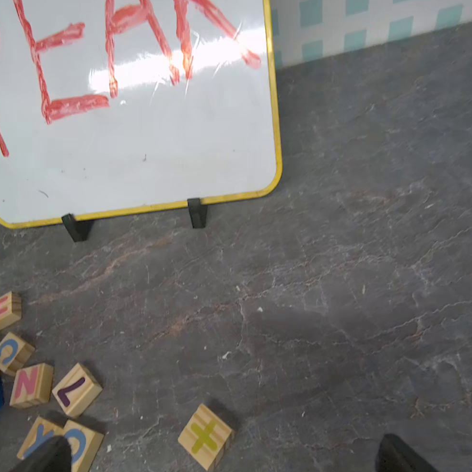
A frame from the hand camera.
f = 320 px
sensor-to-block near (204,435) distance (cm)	22.9
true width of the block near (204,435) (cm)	3.1
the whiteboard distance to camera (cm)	32.6
